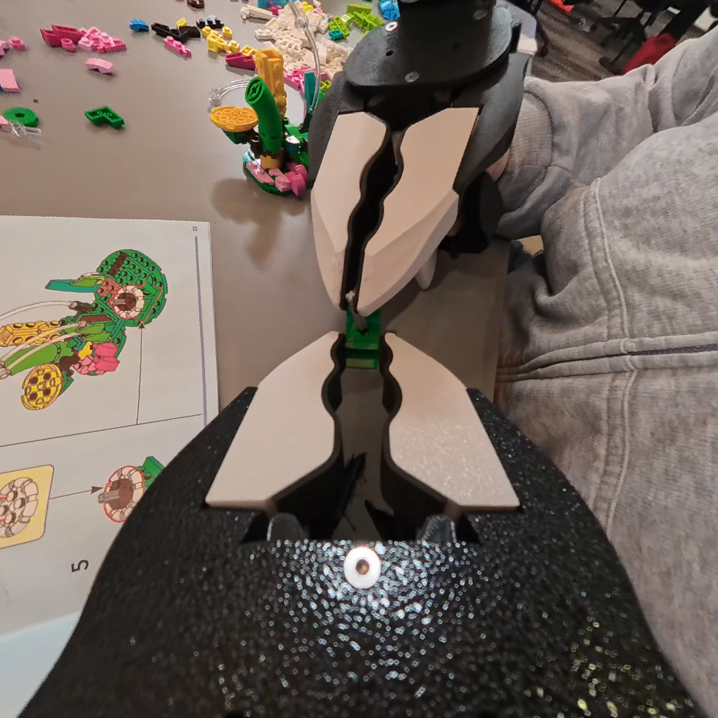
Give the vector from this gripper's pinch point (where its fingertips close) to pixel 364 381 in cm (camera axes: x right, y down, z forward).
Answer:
(0.3, 2.3, 3.6)

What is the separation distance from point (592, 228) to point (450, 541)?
20.4cm

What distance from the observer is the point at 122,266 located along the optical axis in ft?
0.56

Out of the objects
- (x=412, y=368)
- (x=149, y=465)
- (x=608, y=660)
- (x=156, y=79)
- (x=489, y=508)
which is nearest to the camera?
(x=608, y=660)

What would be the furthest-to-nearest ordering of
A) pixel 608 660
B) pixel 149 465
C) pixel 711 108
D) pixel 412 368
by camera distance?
pixel 711 108 > pixel 149 465 > pixel 412 368 > pixel 608 660

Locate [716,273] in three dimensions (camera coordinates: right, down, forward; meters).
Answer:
(0.149, -0.036, 0.125)

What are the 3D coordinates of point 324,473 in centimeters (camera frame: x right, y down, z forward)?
(-0.8, 2.6, 6.9)

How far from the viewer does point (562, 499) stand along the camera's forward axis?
0.06 meters

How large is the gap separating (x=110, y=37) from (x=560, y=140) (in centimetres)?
35.2

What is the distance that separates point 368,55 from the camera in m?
0.14

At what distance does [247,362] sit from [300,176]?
142 mm

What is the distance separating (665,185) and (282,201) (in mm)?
224

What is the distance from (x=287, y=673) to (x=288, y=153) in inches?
10.68

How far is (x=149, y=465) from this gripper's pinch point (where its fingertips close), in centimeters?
11.0

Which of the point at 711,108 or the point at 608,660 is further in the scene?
the point at 711,108

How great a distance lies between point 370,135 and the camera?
0.425 feet

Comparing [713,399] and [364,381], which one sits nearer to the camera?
[713,399]

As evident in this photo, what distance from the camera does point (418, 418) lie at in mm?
84

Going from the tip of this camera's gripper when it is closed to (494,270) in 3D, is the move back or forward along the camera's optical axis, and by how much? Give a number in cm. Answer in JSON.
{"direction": "forward", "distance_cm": 10.4}

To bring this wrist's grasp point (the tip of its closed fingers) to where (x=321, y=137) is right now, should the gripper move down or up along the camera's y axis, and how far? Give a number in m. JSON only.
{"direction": "up", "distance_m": 0.092}

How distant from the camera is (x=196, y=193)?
0.672 feet

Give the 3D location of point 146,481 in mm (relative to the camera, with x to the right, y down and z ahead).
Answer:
(-93, 54, 132)

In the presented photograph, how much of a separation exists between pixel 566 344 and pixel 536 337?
0.02 meters

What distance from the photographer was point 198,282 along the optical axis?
178mm

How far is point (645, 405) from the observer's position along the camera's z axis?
0.13 m

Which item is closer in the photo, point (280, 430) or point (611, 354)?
point (280, 430)

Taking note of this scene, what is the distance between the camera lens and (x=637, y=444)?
13.2 centimetres
